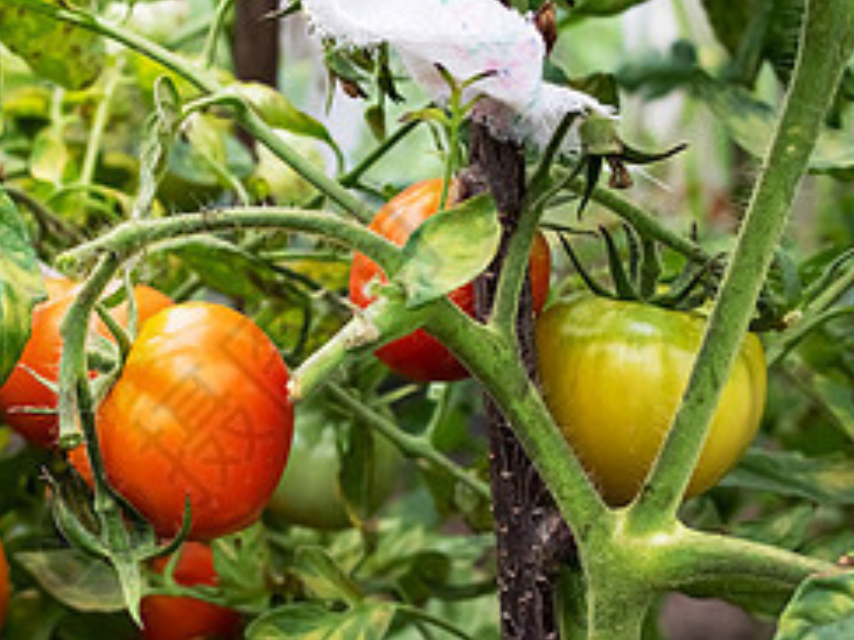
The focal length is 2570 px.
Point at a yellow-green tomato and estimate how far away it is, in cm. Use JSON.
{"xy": [638, 389], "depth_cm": 73.7}
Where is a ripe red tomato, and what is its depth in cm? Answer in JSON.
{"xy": [197, 421], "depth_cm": 73.7}
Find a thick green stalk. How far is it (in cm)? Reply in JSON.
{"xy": [764, 211], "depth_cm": 70.3}
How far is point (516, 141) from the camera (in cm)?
73.5
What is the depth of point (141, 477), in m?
0.74
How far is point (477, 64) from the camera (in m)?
0.71
